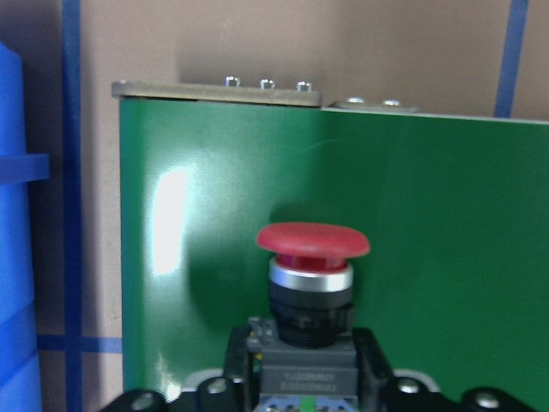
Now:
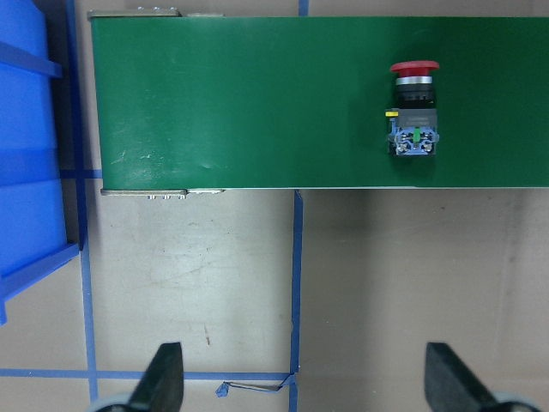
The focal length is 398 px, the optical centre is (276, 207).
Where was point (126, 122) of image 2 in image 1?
[183, 314]
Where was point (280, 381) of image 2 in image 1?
out of view
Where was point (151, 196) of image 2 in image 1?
out of view
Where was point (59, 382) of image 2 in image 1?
out of view
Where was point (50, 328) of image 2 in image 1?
out of view
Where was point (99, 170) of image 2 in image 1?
[109, 340]
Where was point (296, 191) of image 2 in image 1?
hidden
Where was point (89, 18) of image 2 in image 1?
[117, 95]
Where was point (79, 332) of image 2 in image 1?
out of view
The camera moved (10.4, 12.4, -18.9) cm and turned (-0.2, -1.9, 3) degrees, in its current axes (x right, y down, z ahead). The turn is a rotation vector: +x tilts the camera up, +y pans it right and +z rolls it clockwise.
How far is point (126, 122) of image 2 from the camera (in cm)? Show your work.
Match in image 1: (183, 314)
Lens distortion: small
With the camera's turn undone = (183, 314) rotated by (0.2, 1.9, -3) degrees = (203, 316)
Shift in y = 316 - 122 = 194 px
Pixels from centre = 316 - 207 = 109 px
Depth = (focal length × move down - pixels from centre × move ahead) / shift = (398 × 12.4 - 109 × (-18.9)) / 194 = (4935.2 - (-2060.1)) / 194 = 6995.3 / 194 = 36.1 cm
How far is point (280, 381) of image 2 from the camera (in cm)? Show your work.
Match in image 1: out of view, so can't triangulate
Depth ≈ 47.4 cm
